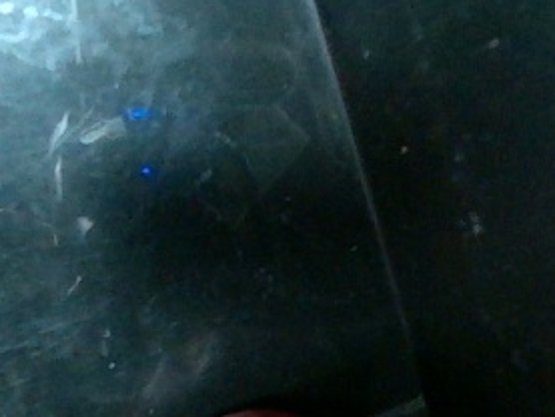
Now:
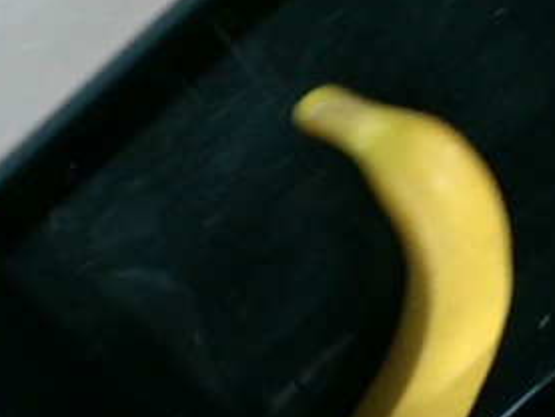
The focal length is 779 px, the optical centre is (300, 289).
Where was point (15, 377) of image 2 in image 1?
out of view
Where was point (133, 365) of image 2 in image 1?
out of view
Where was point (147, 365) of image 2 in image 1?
out of view
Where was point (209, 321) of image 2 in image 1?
out of view
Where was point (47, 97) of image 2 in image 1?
out of view
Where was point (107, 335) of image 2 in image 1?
out of view
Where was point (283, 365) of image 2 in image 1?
out of view
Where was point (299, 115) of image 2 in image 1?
out of view
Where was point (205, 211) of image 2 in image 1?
out of view
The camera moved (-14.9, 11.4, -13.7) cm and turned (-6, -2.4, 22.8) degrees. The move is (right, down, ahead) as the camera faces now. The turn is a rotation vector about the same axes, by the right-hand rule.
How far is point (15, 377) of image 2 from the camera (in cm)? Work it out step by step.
Match in image 1: out of view, so can't triangulate
Estimated depth ≈ 23.5 cm
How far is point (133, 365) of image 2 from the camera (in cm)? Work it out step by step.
Match in image 1: out of view, so can't triangulate
Estimated depth ≈ 31.1 cm
